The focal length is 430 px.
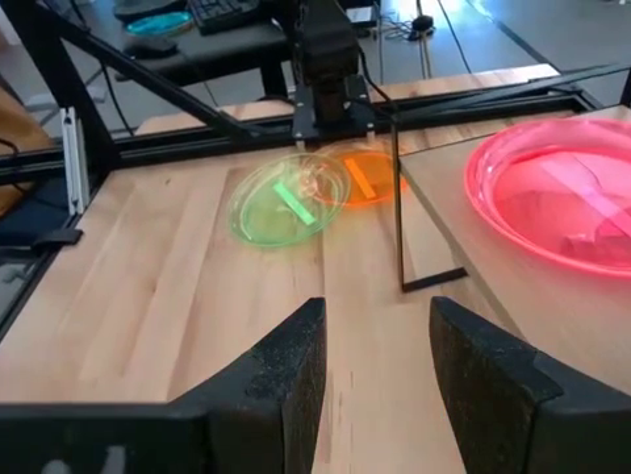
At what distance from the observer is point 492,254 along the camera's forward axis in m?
0.236

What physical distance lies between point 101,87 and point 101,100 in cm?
8.5

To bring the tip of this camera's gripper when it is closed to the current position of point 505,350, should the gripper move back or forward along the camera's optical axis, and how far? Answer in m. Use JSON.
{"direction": "back", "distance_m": 0.035}

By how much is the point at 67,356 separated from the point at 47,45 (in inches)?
16.00

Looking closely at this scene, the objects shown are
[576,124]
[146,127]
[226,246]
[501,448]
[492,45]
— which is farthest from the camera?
[492,45]

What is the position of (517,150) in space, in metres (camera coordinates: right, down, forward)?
(0.142, -0.060, 0.290)

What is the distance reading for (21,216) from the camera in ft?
3.841

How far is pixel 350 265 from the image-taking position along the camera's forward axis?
0.456 metres

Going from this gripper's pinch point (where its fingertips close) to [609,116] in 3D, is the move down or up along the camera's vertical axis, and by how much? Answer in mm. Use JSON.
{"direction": "up", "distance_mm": 116}

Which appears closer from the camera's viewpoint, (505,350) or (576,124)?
(505,350)

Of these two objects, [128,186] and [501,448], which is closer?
[501,448]

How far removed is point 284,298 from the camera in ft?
1.434

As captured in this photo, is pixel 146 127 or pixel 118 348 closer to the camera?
pixel 118 348

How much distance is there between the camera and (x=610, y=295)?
203mm

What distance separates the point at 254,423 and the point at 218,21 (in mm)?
1054

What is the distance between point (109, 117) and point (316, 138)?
40.2 cm

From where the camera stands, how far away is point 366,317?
0.402 metres

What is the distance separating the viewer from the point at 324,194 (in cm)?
55.8

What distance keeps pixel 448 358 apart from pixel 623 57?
3463 millimetres

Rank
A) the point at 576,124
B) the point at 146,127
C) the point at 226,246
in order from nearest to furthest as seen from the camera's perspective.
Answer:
the point at 576,124 < the point at 226,246 < the point at 146,127

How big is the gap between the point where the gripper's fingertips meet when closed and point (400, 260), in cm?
31.6

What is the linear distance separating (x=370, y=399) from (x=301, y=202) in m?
0.283

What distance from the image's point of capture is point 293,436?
0.066 metres

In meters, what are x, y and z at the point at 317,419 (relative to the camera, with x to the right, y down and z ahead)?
(0.001, 0.039, 0.090)

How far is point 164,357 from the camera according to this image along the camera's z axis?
405mm

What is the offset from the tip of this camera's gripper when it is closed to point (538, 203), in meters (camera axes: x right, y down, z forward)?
(0.123, -0.040, 0.152)

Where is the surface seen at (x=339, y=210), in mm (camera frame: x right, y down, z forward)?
(31, -33, 528)
